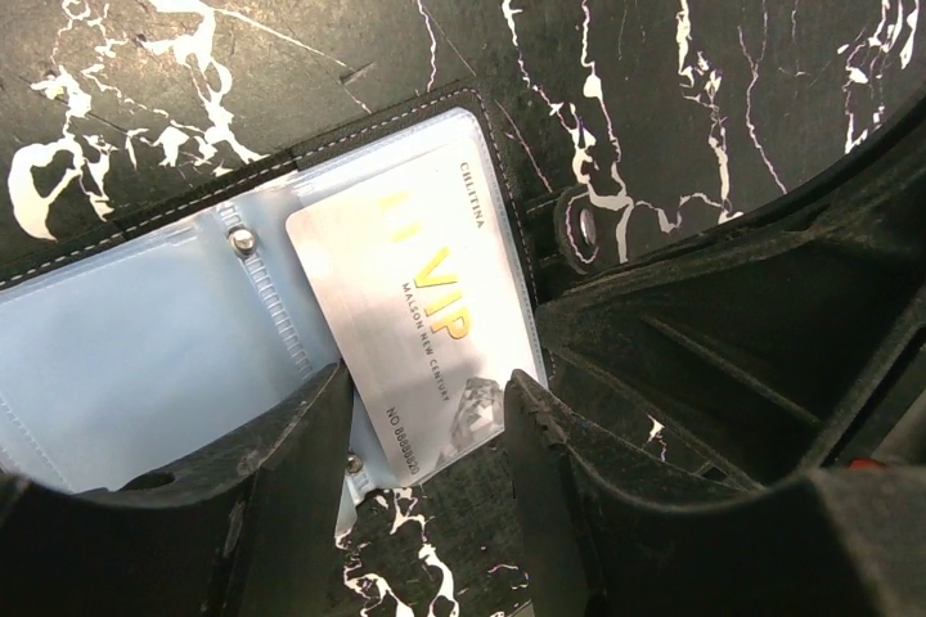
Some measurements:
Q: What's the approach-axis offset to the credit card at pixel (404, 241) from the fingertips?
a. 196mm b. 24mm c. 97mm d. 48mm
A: b
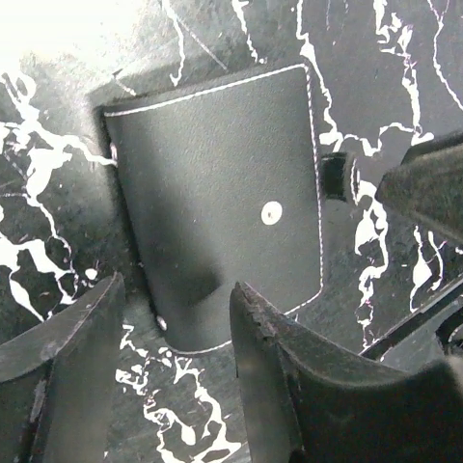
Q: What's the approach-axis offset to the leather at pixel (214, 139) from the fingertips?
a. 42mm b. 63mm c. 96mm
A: a
